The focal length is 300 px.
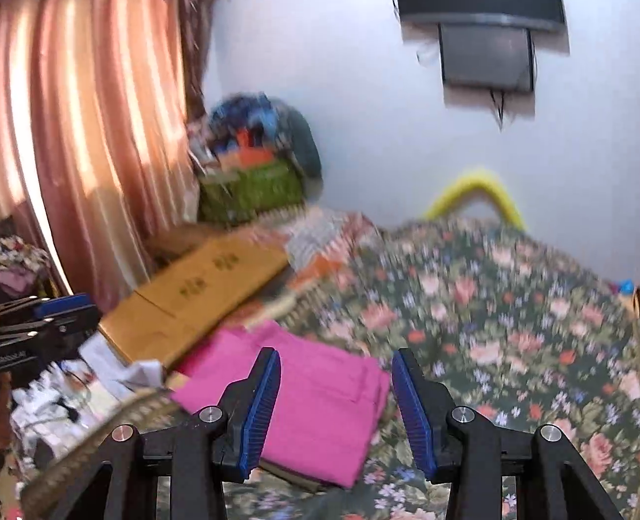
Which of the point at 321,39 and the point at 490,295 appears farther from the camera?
the point at 321,39

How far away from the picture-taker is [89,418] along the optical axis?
0.463 meters

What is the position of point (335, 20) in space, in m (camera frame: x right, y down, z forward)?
(0.058, -1.236, 1.211)

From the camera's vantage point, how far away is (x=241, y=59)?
64.01 inches

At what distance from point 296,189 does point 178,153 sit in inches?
29.16

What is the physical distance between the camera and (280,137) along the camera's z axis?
58.80 inches

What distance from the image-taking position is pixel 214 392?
331mm

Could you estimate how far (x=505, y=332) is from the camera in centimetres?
40.1

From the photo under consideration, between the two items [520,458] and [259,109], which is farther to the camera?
[259,109]

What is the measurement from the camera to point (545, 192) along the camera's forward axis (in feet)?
3.475

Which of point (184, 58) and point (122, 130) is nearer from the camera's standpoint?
point (122, 130)

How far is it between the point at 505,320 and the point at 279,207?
1.376 m

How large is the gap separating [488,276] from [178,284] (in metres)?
0.755

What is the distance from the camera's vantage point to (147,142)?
4.696 ft

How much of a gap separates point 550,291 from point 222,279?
0.760 metres

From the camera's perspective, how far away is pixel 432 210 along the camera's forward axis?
1424mm

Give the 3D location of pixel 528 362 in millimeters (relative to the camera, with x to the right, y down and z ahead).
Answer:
(282, 134, 327)
